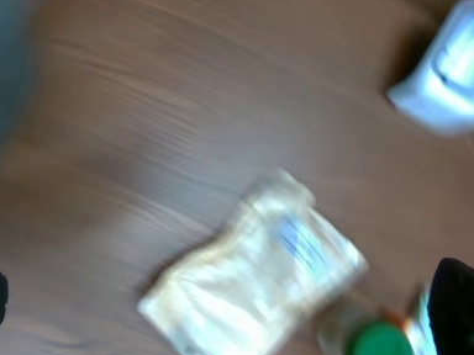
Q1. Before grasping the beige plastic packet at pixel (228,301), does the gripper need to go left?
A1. No

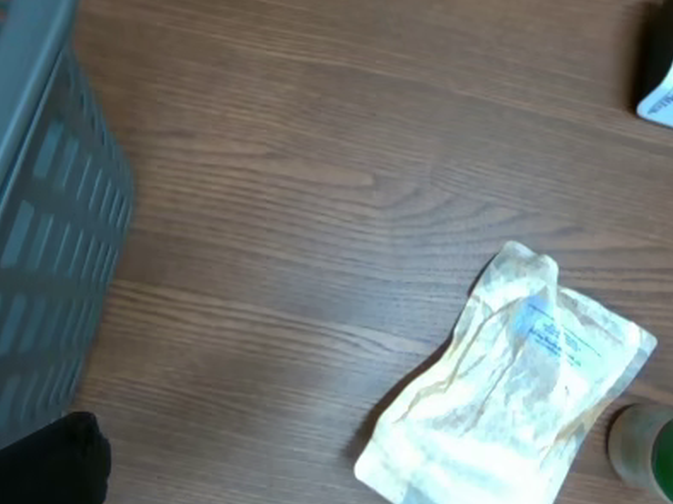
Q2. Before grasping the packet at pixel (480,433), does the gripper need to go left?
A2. No

